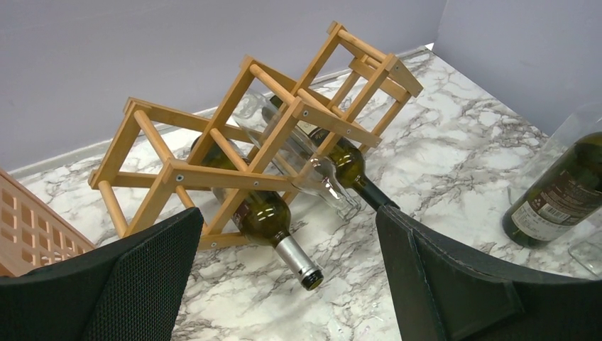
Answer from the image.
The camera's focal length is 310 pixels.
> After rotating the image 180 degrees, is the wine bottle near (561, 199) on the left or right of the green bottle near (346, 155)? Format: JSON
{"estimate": "left"}
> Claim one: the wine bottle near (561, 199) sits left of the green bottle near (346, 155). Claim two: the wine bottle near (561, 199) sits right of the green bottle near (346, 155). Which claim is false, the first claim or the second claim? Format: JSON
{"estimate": "the first claim"}
